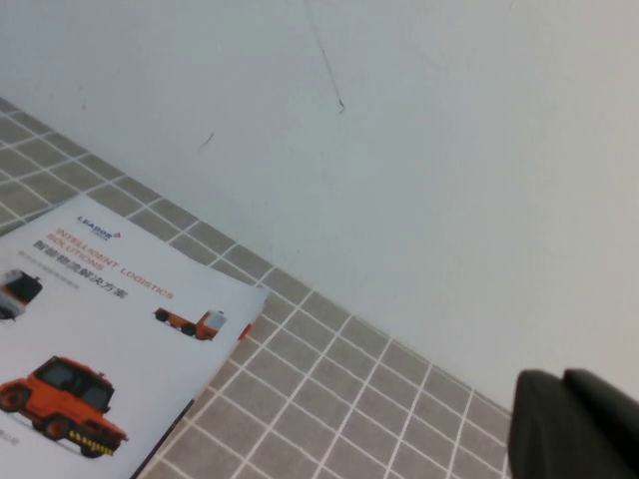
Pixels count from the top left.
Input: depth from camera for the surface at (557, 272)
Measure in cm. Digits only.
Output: 55.2
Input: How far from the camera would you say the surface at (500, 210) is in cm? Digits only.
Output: 54.8
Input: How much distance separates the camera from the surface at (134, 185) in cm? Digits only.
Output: 67.7
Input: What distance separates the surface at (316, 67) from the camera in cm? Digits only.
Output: 56.0
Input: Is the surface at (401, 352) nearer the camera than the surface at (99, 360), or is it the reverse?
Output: surface at (99, 360)
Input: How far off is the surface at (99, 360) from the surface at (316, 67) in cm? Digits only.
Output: 32.0
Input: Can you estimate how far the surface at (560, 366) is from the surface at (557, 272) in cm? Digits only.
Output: 10.1
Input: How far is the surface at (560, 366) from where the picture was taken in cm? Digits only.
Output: 58.9
